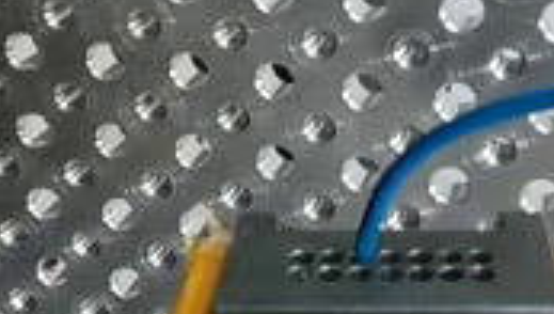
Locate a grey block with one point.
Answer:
(395, 280)

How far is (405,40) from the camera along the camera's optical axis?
19.8 centimetres

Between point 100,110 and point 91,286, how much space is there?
0.167ft

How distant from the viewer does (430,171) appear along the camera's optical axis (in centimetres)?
20.9

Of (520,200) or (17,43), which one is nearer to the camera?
(520,200)

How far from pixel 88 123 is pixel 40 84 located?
1.4 centimetres

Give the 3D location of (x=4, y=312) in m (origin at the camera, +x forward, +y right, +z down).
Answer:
(0.267, -0.072, 0.041)

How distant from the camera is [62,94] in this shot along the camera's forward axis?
230 mm

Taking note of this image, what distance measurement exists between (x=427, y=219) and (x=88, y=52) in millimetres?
86

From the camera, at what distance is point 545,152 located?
19.9 centimetres

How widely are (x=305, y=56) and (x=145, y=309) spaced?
0.280 ft

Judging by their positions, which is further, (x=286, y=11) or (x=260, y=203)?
(x=260, y=203)

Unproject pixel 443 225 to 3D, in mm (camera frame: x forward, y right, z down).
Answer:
(214, 37, 16)

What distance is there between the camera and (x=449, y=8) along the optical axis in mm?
192

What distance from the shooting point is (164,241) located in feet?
0.79

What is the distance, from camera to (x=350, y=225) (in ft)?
0.73

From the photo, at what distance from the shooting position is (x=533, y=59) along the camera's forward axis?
0.628 ft

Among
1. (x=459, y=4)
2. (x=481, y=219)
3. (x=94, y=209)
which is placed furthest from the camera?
(x=94, y=209)
